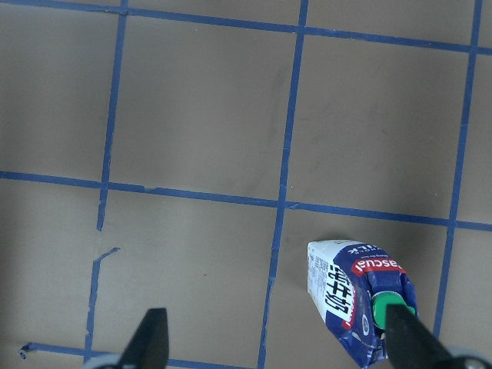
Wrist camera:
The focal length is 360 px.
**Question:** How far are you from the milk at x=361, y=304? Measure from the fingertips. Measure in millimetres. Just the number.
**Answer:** 191

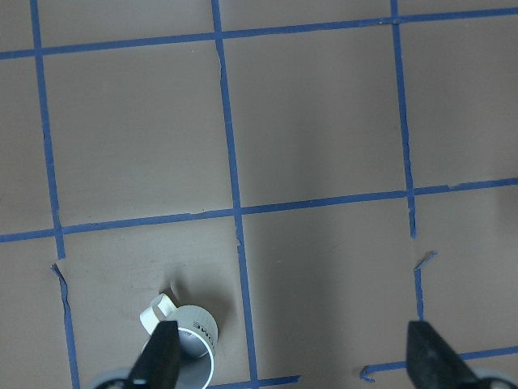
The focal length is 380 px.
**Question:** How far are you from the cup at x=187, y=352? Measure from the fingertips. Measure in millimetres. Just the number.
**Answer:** 381

